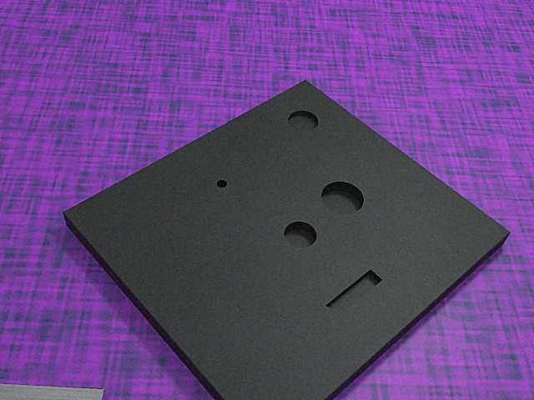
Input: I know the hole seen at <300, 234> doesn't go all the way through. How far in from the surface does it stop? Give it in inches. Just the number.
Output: 0.3
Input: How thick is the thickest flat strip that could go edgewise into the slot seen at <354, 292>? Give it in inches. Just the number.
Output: 0.4
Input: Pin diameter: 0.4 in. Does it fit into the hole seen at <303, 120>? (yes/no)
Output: yes
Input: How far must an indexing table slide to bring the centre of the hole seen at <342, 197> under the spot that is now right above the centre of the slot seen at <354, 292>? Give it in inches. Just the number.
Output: 2.8
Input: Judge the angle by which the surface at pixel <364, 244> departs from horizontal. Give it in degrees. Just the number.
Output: 0
